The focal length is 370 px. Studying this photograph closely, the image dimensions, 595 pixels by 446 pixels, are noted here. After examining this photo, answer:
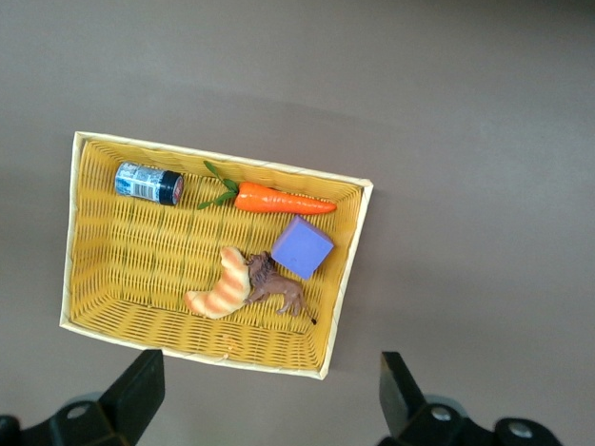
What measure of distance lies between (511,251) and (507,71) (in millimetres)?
266

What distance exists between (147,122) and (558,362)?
2.450 ft

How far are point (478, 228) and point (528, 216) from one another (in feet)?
0.259

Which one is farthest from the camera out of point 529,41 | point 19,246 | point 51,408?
point 51,408

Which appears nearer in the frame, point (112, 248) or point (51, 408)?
point (112, 248)

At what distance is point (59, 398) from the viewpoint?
605mm

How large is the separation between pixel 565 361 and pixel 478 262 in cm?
22.8

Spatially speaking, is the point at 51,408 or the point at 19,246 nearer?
the point at 19,246

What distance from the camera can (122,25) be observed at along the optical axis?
517 millimetres

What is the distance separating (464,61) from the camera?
521mm

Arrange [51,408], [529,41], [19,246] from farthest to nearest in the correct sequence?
[51,408] → [19,246] → [529,41]

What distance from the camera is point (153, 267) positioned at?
1.852ft

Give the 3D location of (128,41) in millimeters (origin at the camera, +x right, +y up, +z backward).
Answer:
(-238, 257, -520)

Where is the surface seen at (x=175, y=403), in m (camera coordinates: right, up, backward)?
(-0.202, -0.300, -0.604)

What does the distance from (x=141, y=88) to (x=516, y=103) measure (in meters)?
0.543

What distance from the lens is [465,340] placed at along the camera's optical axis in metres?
0.583

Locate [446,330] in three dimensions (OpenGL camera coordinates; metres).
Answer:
(0.237, -0.172, -0.581)

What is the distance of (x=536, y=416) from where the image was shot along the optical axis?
0.601 meters

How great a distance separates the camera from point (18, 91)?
0.532 metres

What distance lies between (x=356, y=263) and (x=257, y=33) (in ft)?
1.193

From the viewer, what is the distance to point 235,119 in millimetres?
535

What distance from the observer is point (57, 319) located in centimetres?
58.3

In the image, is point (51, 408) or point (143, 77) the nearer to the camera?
point (143, 77)
